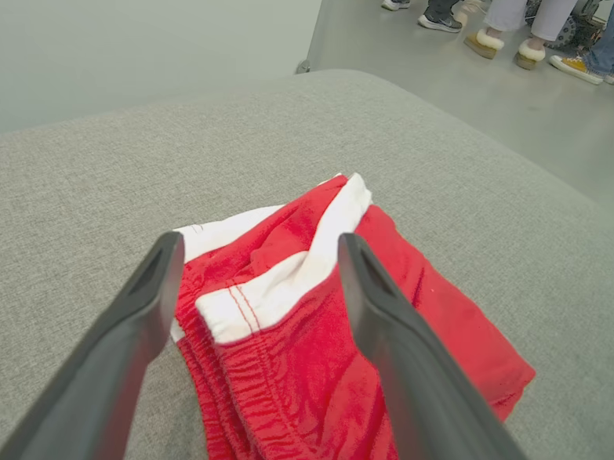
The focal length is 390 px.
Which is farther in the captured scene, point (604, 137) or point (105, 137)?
point (604, 137)

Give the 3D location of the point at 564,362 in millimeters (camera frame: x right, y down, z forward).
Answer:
(157, 81, 256)

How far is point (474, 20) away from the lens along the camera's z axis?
2063 mm

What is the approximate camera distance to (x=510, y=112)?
144.0 cm

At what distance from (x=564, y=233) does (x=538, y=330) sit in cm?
13.9

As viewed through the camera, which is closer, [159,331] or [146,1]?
[159,331]

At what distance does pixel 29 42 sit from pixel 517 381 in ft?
2.02

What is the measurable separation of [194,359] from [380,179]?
22.6 cm

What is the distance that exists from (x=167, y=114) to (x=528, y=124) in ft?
4.63

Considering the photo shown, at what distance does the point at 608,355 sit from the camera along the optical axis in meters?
0.28

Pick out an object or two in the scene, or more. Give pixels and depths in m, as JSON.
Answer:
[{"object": "garment", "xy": [295, 338], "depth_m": 0.152}]

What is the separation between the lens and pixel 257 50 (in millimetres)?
726

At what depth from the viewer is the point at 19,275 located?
0.17 metres

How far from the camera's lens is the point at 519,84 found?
5.453ft

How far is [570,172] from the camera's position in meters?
1.23

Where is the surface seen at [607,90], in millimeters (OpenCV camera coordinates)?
(1310, -614, 1823)

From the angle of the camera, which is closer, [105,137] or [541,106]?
[105,137]

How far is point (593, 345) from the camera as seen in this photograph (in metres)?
0.28
